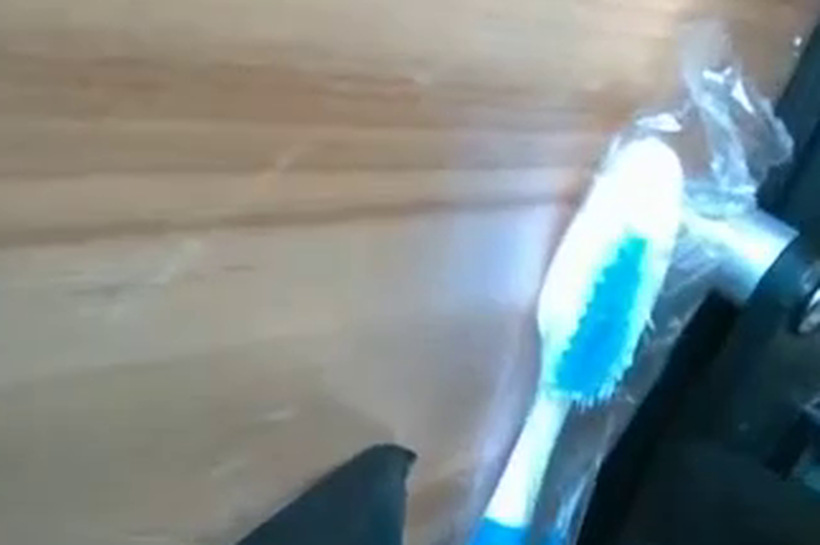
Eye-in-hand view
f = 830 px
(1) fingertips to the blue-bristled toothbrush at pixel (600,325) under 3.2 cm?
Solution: yes
